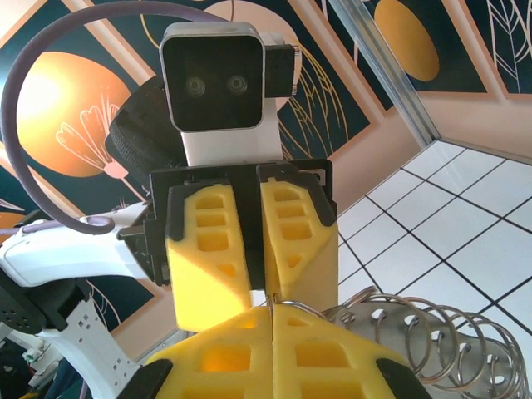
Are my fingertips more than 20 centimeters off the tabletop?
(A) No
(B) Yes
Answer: B
